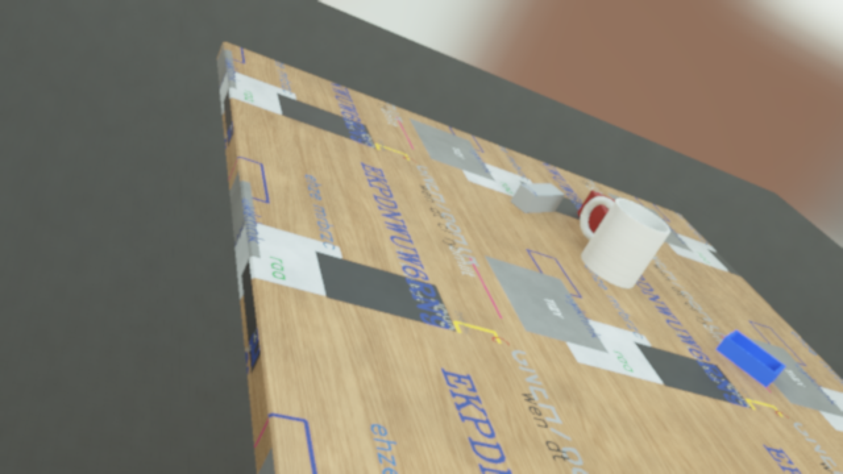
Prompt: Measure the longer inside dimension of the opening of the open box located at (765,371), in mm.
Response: 63

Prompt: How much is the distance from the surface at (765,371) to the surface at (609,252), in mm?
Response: 231

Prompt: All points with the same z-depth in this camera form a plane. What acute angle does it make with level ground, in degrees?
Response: 67

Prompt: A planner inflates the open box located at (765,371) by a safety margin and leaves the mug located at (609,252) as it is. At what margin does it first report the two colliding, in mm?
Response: 127

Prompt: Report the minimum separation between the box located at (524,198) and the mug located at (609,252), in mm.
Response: 56

